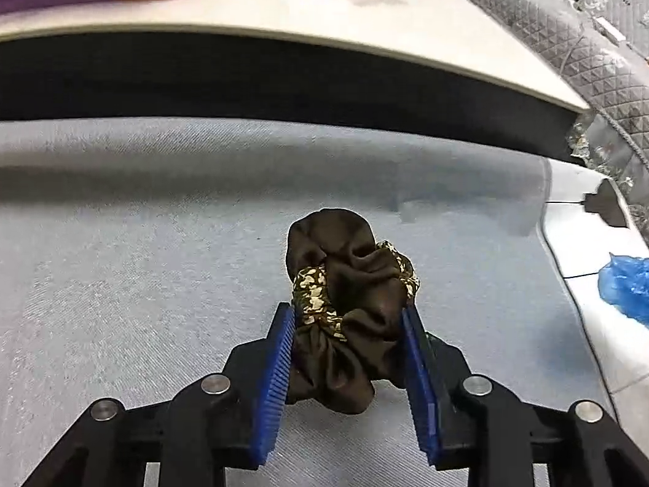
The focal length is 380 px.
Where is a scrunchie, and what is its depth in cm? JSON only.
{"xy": [346, 310], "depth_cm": 11.4}
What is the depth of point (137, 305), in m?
0.164
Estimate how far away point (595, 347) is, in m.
0.213
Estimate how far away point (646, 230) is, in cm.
60.6
